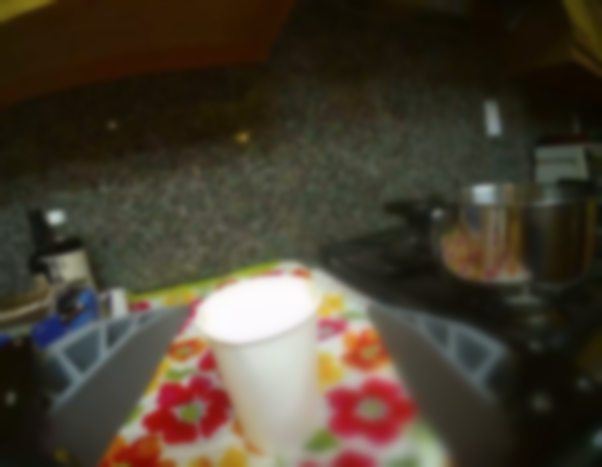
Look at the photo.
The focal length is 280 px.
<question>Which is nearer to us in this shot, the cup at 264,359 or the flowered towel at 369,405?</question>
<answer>The cup</answer>
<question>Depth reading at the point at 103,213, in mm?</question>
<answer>506 mm</answer>
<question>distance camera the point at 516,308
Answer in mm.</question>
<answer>269 mm</answer>
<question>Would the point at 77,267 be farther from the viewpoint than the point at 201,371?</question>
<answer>Yes</answer>
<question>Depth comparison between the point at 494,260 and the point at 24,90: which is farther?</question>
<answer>The point at 24,90</answer>
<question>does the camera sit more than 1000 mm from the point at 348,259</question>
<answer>No</answer>
